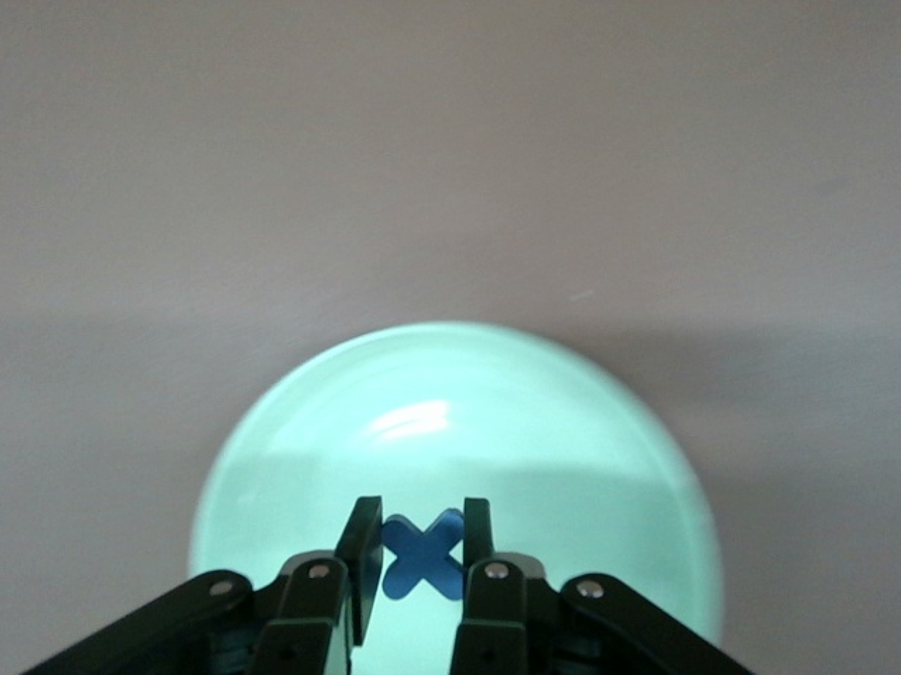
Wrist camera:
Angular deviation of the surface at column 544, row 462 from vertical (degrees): 84
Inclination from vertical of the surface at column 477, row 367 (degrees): 61
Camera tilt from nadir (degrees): 7
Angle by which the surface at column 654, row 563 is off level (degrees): 38
